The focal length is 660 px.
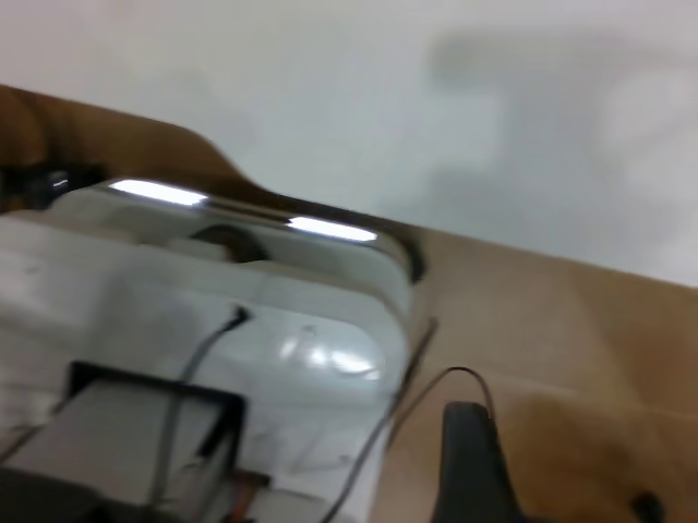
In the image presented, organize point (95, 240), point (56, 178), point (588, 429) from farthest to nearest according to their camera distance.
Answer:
point (588, 429) > point (56, 178) > point (95, 240)

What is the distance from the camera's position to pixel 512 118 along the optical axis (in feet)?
1.173

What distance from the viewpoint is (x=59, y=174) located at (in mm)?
727

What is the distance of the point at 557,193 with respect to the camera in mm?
366

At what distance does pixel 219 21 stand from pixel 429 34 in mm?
113

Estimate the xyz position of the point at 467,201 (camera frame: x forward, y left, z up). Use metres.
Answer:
(0.373, -0.070, 0.037)

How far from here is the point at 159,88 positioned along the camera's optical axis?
0.375 m

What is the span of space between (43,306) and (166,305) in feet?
0.275

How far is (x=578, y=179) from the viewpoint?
363 millimetres

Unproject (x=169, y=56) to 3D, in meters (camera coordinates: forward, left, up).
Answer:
(0.369, 0.096, 0.117)

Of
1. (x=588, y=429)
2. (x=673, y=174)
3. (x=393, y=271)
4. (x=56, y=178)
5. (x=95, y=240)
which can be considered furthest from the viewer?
(x=588, y=429)

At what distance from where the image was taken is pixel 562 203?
368 mm

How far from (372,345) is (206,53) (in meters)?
0.202

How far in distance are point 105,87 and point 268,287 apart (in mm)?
150

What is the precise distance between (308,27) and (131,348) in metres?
0.239

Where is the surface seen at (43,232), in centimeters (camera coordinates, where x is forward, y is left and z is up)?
(42.6, 19.1, 2.2)

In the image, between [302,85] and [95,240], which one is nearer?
[302,85]

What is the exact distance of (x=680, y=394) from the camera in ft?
2.751

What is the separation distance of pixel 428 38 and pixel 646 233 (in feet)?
0.524

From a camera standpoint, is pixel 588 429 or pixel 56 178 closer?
pixel 56 178

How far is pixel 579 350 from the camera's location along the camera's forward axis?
32.87 inches

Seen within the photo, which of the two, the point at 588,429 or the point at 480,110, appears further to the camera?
the point at 588,429

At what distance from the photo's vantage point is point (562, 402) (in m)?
0.860
